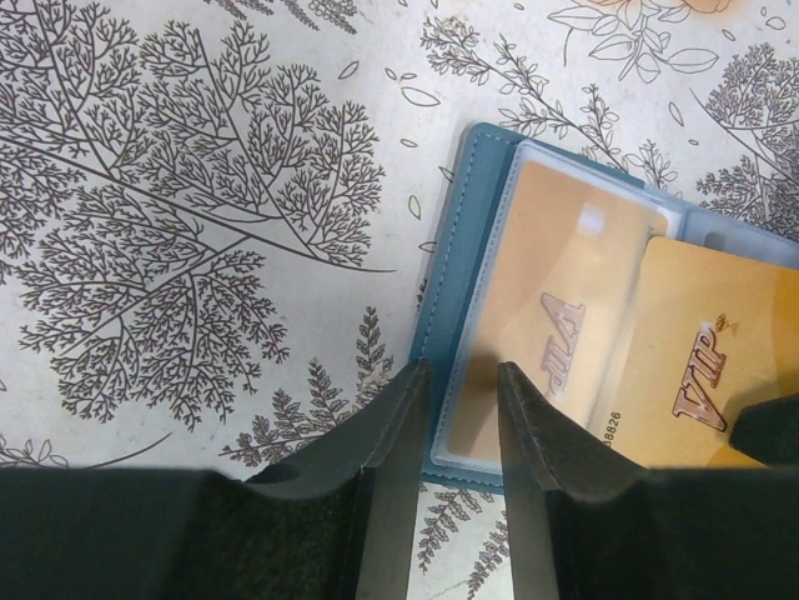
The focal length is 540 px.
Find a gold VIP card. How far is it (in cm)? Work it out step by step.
Pixel: (577, 230)
Edges: (482, 303), (610, 354)
Size in the image = sqrt((610 - 482)**2 + (354 - 303)**2) = 138 px
Physical size ~ 4.2 cm
Distance = focal length * physical size / size in the image = 540 * 4.2 / 138 = 16.4 cm
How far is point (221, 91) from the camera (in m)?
0.140
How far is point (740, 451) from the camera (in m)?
0.153
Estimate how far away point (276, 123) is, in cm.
14.4
